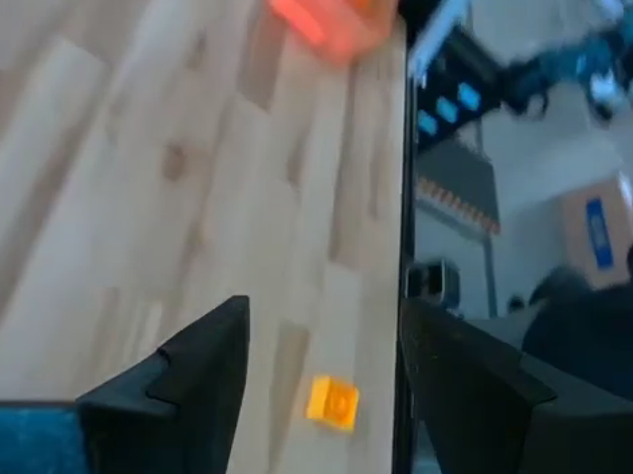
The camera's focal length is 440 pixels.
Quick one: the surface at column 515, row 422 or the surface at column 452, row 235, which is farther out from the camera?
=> The surface at column 452, row 235
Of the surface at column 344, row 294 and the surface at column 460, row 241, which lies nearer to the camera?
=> The surface at column 344, row 294
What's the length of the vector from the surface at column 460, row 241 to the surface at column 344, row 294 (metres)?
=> About 1.963 m
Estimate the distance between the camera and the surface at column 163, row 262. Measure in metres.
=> About 0.306 m
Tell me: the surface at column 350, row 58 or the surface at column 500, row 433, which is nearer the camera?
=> The surface at column 500, row 433
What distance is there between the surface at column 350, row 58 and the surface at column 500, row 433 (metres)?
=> About 0.485 m
